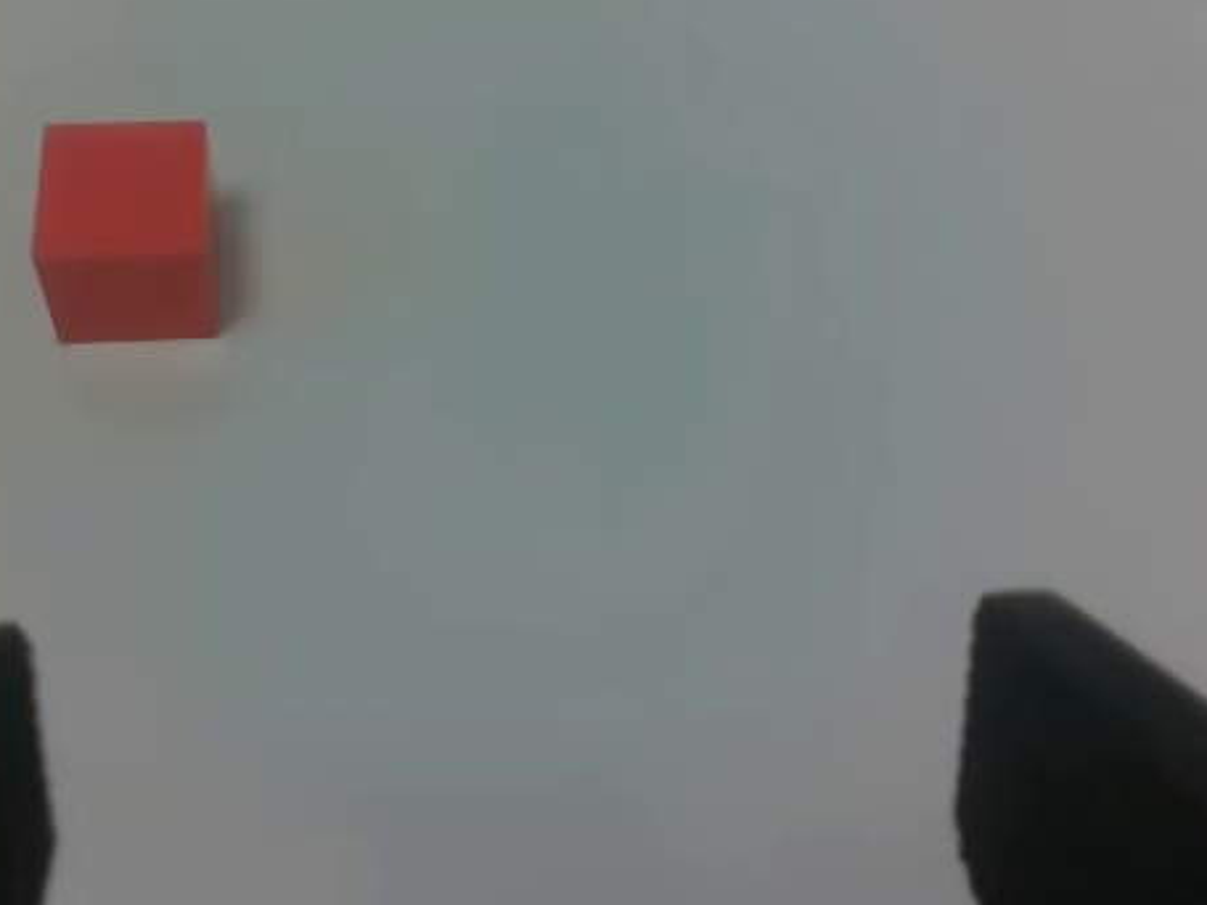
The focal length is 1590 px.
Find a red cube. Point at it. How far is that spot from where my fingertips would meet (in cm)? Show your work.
Where the fingertips would meet: at (487, 694), depth ≈ 12.0 cm
Red cube: at (123, 231), depth ≈ 38.1 cm
Forward = object depth - fingertip depth = 38.1 - 12.0 = 26.1 cm
Right of the fingertips ≈ -7.7 cm
Down from the fingertips ≈ -4.4 cm
Total distance = √(forward² + right² + down²) = √(26.1² + (-7.7)² + (-4.4)²) = 27.6 cm
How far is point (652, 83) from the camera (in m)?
0.460
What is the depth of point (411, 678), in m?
0.354
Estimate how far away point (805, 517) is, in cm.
37.7
